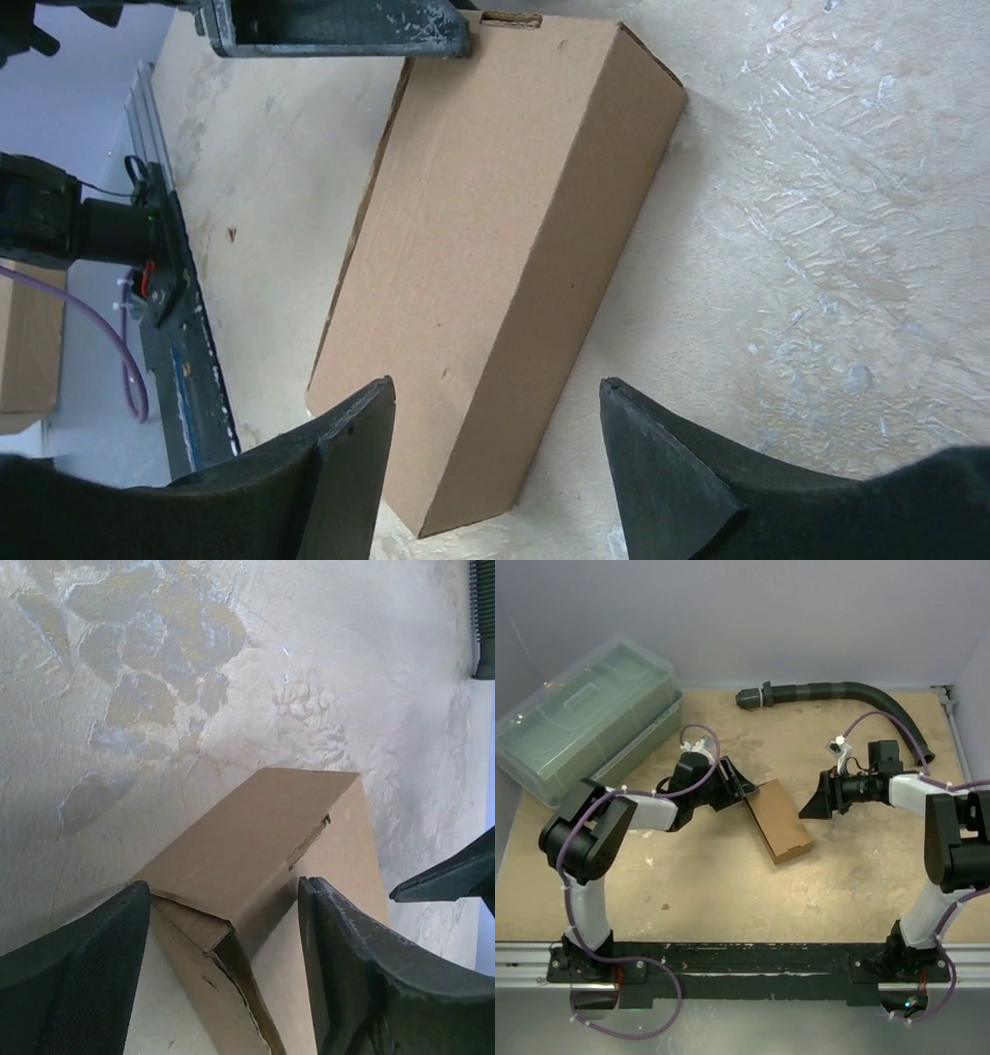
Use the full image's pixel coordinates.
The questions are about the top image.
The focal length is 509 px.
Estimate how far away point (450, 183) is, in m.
0.18
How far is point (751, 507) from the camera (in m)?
0.06
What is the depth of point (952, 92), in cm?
13.5
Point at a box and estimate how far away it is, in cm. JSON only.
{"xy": [501, 211], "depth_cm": 16.7}
